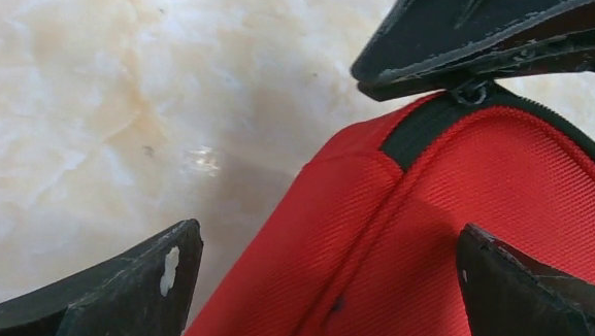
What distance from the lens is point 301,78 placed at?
29.6 cm

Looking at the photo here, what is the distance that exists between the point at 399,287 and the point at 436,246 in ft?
0.060

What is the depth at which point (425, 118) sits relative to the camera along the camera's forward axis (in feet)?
0.496

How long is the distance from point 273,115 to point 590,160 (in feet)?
0.577

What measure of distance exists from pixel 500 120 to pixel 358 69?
0.053 metres

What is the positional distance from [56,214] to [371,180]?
6.30 inches

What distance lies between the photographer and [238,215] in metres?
0.254

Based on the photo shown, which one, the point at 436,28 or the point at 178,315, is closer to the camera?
the point at 178,315

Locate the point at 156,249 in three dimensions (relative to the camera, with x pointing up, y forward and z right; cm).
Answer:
(-2.1, 11.7, -3.6)

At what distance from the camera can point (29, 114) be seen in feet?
0.740

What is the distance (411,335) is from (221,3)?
0.232 meters

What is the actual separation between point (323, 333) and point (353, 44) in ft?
0.772

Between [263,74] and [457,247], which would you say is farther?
[263,74]

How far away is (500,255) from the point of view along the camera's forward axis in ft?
0.359

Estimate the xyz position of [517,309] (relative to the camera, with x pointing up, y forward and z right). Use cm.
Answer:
(-3.1, 9.5, 4.9)

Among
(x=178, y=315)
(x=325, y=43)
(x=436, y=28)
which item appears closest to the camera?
(x=178, y=315)

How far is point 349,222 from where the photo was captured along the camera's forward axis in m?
0.139

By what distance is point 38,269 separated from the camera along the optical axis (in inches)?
8.26

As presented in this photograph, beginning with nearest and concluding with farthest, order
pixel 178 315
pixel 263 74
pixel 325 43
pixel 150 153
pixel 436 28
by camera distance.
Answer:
pixel 178 315 → pixel 436 28 → pixel 150 153 → pixel 263 74 → pixel 325 43

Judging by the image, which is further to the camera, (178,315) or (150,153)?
(150,153)

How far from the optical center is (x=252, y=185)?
262 mm

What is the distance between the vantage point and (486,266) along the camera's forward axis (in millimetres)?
114

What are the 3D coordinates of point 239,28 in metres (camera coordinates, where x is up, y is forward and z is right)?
(0.088, 0.287, -0.036)
